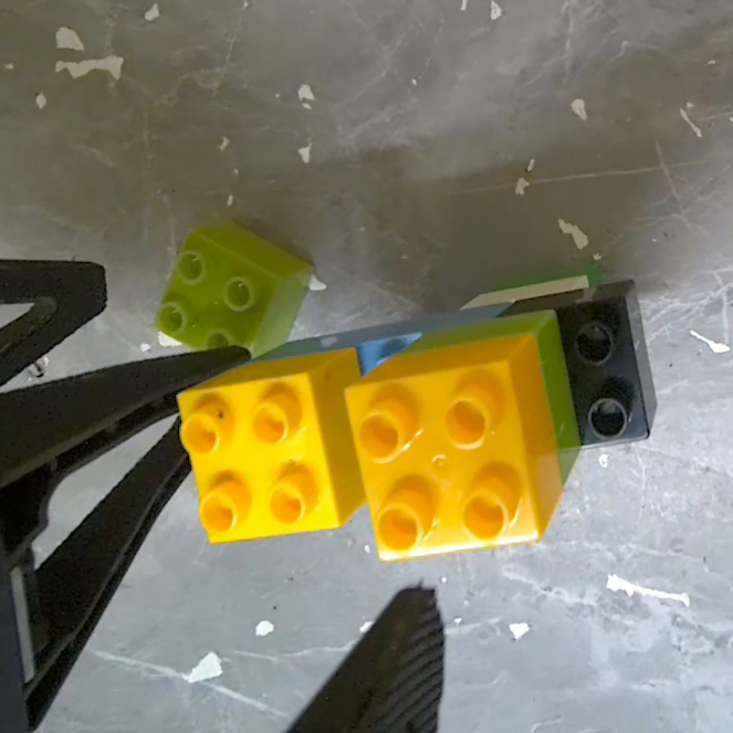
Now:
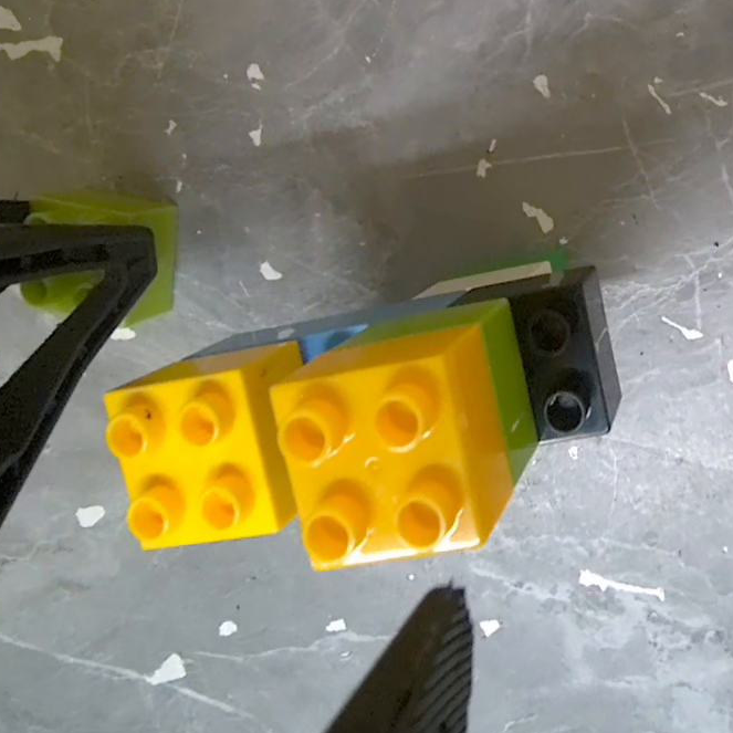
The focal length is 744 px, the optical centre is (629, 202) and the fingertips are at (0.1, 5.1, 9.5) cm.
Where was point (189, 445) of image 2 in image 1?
[260, 443]
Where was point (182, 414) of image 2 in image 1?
[253, 413]
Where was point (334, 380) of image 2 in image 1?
[405, 382]
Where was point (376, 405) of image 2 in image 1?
[445, 405]
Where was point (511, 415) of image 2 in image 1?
[560, 419]
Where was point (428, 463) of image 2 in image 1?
[491, 461]
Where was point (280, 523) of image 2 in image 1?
[341, 518]
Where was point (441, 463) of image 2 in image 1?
[503, 461]
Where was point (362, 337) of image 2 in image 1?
[419, 344]
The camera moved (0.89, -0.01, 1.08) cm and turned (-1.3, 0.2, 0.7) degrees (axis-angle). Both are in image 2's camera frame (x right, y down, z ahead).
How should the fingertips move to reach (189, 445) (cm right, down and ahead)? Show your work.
Same point in image 1: (260, 443)
Lens distortion: small
Without the rotation = (260, 443) rotated by (1.3, -0.2, -0.7) degrees = (262, 429)
Shift in x = 262 − 189 = 73 px
Pixels from centre = 262 − 629 = -367 px
Depth = (focal length × move right − pixels from centre × move ahead) / shift = (744 × 0.89 − (-367) × 1.08) / 73 = (662.16 − (-396.36)) / 73 = 1058.52 / 73 = 14.5 cm
Right of the camera ≈ -8.6 cm
Down from the camera ≈ 4.4 cm
From the fingertips = (right, down, depth) − fingertips = (-8.6, 4.4, 14.5) − (0.1, 5.1, 9.5) = (-8.7, -0.7, 5.0) cm
Between the fingers? no
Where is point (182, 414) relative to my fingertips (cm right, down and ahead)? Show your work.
Same point in image 1: (253, 413)
Lens distortion: small
Without the rotation = (253, 413) rotated by (1.3, -0.2, -0.7) degrees = (255, 400)
Shift in x = 255 − 182 = 73 px
Pixels from centre = 255 − 629 = -374 px
Depth = (focal length × move right − pixels from centre × move ahead) / shift = (744 × 0.89 − (-374) × 1.08) / 73 = (662.16 − (-403.92)) / 73 = 1066.08 / 73 = 14.6 cm
Right of the camera ≈ -8.8 cm
Down from the camera ≈ 3.9 cm
From the fingertips = (right, down, depth) − fingertips = (-8.8, 3.9, 14.6) − (0.1, 5.1, 9.5) = (-8.9, -1.2, 5.1) cm
Between the fingers? no
